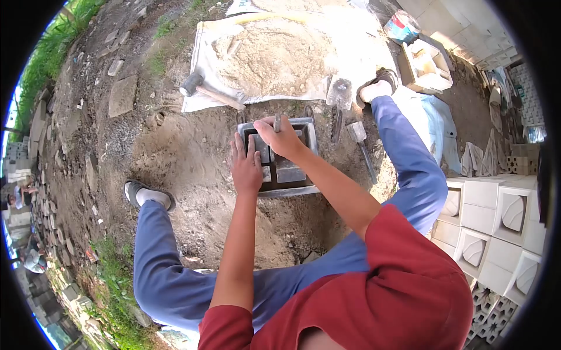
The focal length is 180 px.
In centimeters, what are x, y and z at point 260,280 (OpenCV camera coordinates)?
(-4.1, 25.9, 41.8)

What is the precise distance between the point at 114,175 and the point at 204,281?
29.46 inches

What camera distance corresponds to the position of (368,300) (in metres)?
0.17

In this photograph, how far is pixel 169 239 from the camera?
0.46 m

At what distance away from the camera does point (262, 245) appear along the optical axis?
692 millimetres

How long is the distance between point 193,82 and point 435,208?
3.048ft

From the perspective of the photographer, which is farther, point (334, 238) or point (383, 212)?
point (334, 238)

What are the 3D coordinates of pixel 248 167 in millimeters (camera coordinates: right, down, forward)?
(-82, -39, 519)

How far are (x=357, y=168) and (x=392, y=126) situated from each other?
23.2 centimetres

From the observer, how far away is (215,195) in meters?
0.69

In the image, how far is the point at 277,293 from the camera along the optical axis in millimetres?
393

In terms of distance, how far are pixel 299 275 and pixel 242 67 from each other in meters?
0.77

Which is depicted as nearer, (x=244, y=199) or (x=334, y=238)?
(x=244, y=199)

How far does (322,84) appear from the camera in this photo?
0.64 m

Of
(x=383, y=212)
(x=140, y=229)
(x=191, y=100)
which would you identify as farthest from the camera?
(x=191, y=100)

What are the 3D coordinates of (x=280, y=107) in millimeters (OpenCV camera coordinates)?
(15, -289, 662)

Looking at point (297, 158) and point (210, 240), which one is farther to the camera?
point (210, 240)

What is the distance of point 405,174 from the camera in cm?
45.0

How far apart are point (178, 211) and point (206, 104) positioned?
0.46 m

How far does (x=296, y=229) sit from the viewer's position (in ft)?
2.20

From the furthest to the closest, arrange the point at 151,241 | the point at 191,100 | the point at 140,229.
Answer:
the point at 191,100 > the point at 140,229 > the point at 151,241

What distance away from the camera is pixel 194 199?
0.69 metres

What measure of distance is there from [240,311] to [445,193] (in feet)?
1.96
